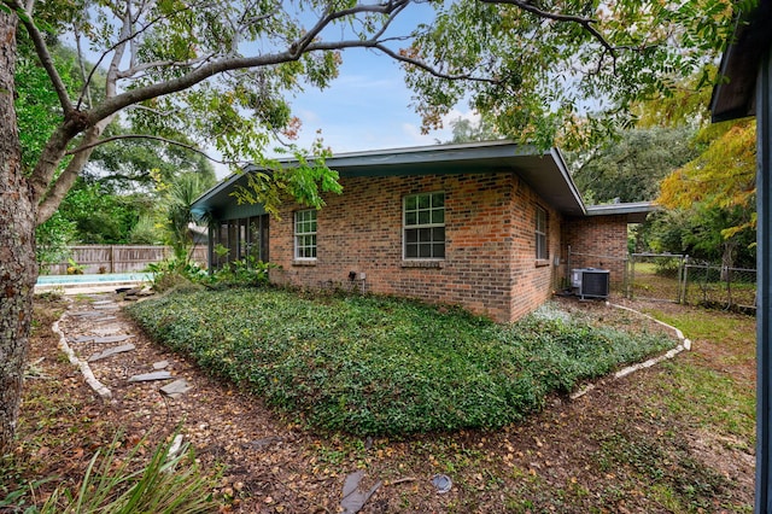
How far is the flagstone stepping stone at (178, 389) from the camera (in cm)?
348.8
